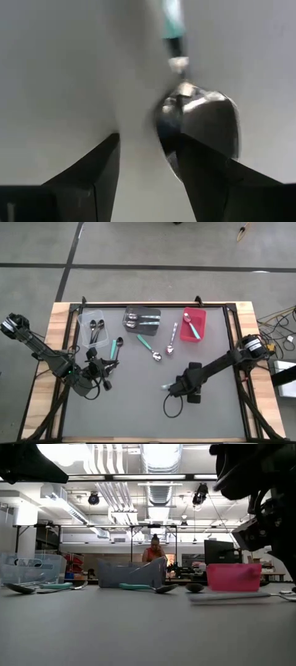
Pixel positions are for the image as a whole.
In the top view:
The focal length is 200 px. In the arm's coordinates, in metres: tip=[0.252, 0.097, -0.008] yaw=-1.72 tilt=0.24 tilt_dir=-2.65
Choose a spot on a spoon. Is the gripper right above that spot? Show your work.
Spoon: at (203, 126)
Where the gripper would land: (153, 143)
Error right in the picture: about 0.023 m
Error up in the picture: about 0.015 m
Picture right, in the arm's axes = (cos(yaw), sin(yaw)) = (cos(-1.72), sin(-1.72)) = (-0.149, -0.989)
Picture up, in the arm's axes = (-sin(yaw), cos(yaw)) = (0.989, -0.149)
Move = error right * picture right + error up * picture up = 0.023 * (-0.149, -0.989) + 0.015 * (0.989, -0.149) = (0.011, -0.025) m
New position = tip + move = (0.252, 0.097) + (0.011, -0.025) = (0.263, 0.072) m
Length of the move = sqrt(0.011^2 + (-0.025)^2) = 0.027 m
Lined up (within 0.02 m)? 0.027 >= 0.02, so no
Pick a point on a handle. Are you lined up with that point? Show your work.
Handle: at (172, 15)
Where the gripper would land: (153, 143)
Error right in the picture: about 0.003 m
Error up in the picture: about 0.064 m
Picture right, in the arm's axes = (cos(yaw), sin(yaw)) = (cos(-1.72), sin(-1.72)) = (-0.149, -0.989)
Picture up, in the arm's axes = (-sin(yaw), cos(yaw)) = (0.989, -0.149)
Move = error right * picture right + error up * picture up = 0.003 * (-0.149, -0.989) + 0.064 * (0.989, -0.149) = (0.063, -0.013) m
New position = tip + move = (0.252, 0.097) + (0.063, -0.013) = (0.315, 0.084) m
Length of the move = sqrt(0.063^2 + (-0.013)^2) = 0.064 m
Lined up (within 0.02 m)? 0.064 >= 0.02, so no
